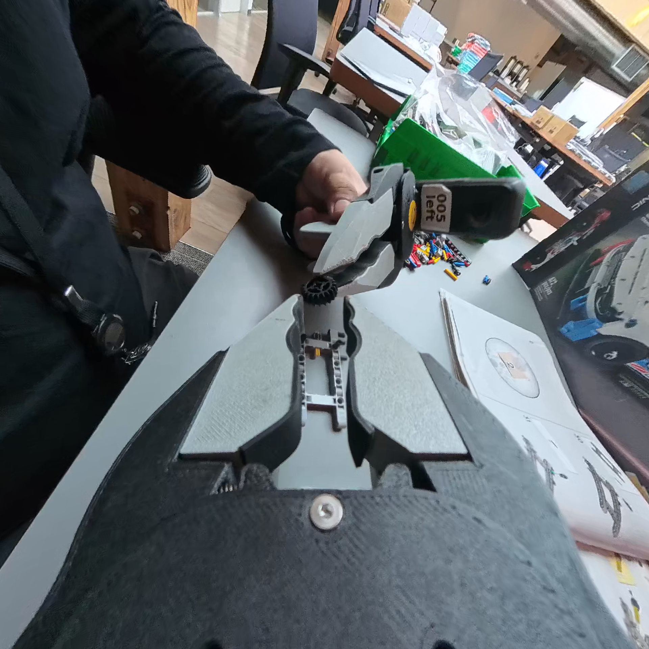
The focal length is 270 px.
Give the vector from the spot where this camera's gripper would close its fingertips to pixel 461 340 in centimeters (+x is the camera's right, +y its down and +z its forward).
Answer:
(16.4, 3.4, 17.3)

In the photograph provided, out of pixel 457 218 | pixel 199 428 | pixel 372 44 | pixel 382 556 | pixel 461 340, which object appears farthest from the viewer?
pixel 372 44

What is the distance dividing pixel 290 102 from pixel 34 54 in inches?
51.54

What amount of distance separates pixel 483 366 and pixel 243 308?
274mm

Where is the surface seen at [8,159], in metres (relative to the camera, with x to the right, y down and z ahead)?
(-0.157, -0.082, 0.136)

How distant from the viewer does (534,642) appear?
3.7cm

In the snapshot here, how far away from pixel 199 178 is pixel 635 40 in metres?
8.201

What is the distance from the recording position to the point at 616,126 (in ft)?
13.188

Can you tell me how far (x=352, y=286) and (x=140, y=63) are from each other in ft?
0.955

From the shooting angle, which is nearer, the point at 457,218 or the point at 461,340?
the point at 457,218

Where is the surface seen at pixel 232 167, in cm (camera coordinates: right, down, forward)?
(-9.5, -16.3, 28.3)

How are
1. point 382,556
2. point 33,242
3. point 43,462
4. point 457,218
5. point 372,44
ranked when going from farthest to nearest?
1. point 372,44
2. point 457,218
3. point 43,462
4. point 33,242
5. point 382,556

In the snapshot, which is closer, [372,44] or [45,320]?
[45,320]

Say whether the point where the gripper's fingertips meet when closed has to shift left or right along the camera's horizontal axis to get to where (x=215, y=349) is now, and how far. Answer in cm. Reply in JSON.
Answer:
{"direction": "left", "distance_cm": 8.0}

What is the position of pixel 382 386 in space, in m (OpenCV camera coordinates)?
(0.017, 0.019, 0.081)

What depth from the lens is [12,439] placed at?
0.145 meters

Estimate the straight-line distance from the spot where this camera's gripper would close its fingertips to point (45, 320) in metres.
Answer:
0.157

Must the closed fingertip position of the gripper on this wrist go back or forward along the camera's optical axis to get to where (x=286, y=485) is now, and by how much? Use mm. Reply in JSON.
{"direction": "forward", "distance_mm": 19}

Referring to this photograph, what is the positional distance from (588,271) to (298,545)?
0.583 meters

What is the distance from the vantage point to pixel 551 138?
2.357 m

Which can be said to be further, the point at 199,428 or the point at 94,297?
the point at 94,297

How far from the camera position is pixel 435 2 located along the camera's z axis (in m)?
4.546

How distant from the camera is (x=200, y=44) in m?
0.261

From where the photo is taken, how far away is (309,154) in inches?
9.87

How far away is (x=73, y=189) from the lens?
0.189m

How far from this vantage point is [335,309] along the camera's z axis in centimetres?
27.5

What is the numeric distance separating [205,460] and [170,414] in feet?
0.059
